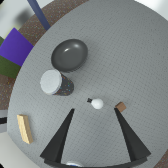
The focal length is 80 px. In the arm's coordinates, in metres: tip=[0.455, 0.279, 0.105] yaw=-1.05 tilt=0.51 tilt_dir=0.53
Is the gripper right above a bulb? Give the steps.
Bulb: pixel (96, 103)
Going straight down, the gripper lands at: (94, 104)
Gap right in the picture ~ 0.006 m
Gap up in the picture ~ 0.005 m
Picture right, in the arm's axes = (cos(yaw), sin(yaw)) = (cos(-1.05), sin(-1.05)) = (0.498, -0.867)
Picture up, in the arm's axes = (-sin(yaw), cos(yaw)) = (0.867, 0.498)
Move = gap right * picture right + gap up * picture up = 0.006 * (0.498, -0.867) + 0.005 * (0.867, 0.498) = (0.007, -0.003) m
Target = tip + move = (0.455, 0.279) + (0.007, -0.003) = (0.462, 0.276) m
Length of the move = sqrt(0.007**2 + (-0.003)**2) = 0.008 m
Lined up (within 0.02 m)? 0.008 < 0.02, so yes
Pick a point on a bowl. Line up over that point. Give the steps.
Bowl: pixel (69, 55)
Going straight down, the gripper lands at: (94, 104)
Gap right in the picture ~ -0.102 m
Gap up in the picture ~ 0.196 m
Picture right, in the arm's axes = (cos(yaw), sin(yaw)) = (cos(-1.05), sin(-1.05)) = (0.498, -0.867)
Picture up, in the arm's axes = (-sin(yaw), cos(yaw)) = (0.867, 0.498)
Move = gap right * picture right + gap up * picture up = -0.102 * (0.498, -0.867) + 0.196 * (0.867, 0.498) = (0.119, 0.186) m
Target = tip + move = (0.455, 0.279) + (0.119, 0.186) = (0.574, 0.465) m
Length of the move = sqrt(0.119**2 + 0.186**2) = 0.221 m
Already lined up (within 0.02 m)? 0.221 >= 0.02, so no
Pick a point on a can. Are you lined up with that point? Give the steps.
Can: pixel (56, 83)
Going straight down, the gripper lands at: (94, 104)
Gap right in the picture ~ -0.087 m
Gap up in the picture ~ 0.053 m
Picture right, in the arm's axes = (cos(yaw), sin(yaw)) = (cos(-1.05), sin(-1.05)) = (0.498, -0.867)
Picture up, in the arm's axes = (-sin(yaw), cos(yaw)) = (0.867, 0.498)
Move = gap right * picture right + gap up * picture up = -0.087 * (0.498, -0.867) + 0.053 * (0.867, 0.498) = (0.003, 0.102) m
Target = tip + move = (0.455, 0.279) + (0.003, 0.102) = (0.458, 0.381) m
Length of the move = sqrt(0.003**2 + 0.102**2) = 0.102 m
Lined up (within 0.02 m)? 0.102 >= 0.02, so no
